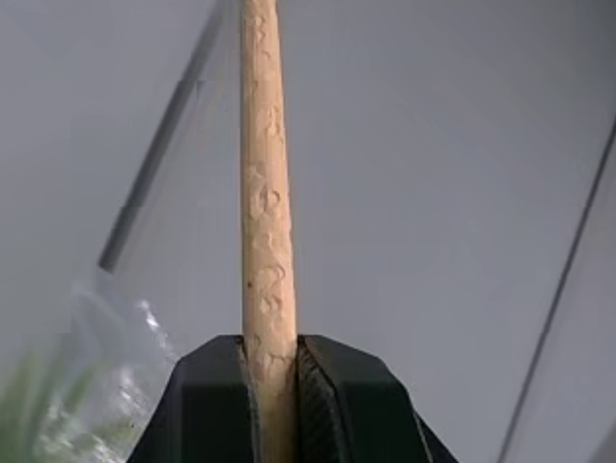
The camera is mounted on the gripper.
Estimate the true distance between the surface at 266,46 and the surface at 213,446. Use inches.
About 2.7 inches.
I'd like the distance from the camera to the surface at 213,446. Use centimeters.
About 6.7 centimeters.
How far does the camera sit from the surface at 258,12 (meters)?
About 0.119 meters.
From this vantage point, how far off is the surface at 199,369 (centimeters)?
About 7.9 centimeters.
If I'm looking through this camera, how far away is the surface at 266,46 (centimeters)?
About 11.6 centimeters.
